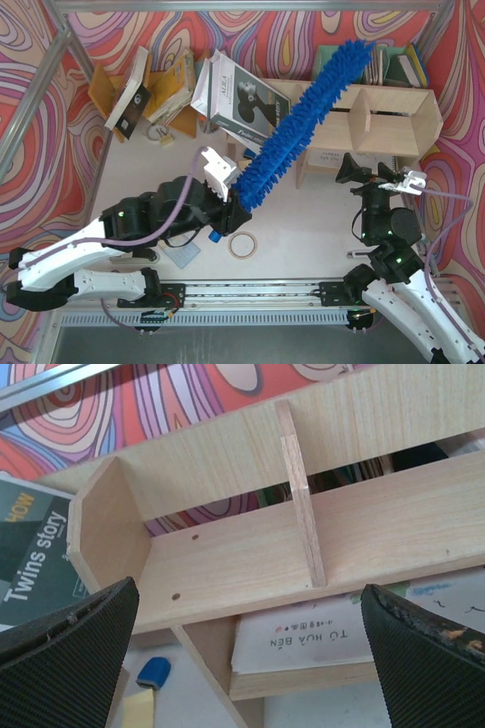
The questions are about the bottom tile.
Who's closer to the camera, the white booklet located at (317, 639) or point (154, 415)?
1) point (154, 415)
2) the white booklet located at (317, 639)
2
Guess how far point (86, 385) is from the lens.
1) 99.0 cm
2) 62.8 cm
2
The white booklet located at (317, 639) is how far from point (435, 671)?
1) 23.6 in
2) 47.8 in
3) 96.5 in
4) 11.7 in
4
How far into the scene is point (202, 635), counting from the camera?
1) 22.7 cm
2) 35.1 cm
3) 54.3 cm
2
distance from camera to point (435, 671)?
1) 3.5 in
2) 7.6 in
1
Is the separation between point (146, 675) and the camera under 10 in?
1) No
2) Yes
1
